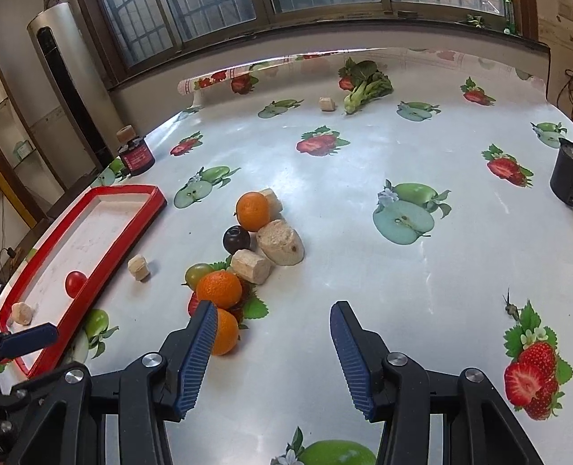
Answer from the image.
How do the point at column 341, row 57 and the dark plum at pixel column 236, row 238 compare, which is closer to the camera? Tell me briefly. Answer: The closer one is the dark plum at pixel column 236, row 238.
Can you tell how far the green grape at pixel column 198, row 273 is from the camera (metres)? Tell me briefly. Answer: Its depth is about 0.226 meters.
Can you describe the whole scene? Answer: Black gripper fingers reach over a table covered in a shiny, pale cloth printed with fruit and leaves. Several small round orange, dark and green items sit in a cluster with some beige pieces, and a white tray with a red rim is on the left. A dark jar and a leafy green vegetable are farther back, with windows behind the table.
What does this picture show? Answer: It shows a robot gripper above a table with small fruit-like items, beige pieces and a red-rimmed tray on it.
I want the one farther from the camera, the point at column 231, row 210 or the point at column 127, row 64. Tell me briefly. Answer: It would be the point at column 127, row 64.
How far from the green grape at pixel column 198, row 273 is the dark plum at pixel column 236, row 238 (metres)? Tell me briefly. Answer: Around 0.046 meters.
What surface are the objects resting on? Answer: A table with a glossy, fruit-patterned cloth
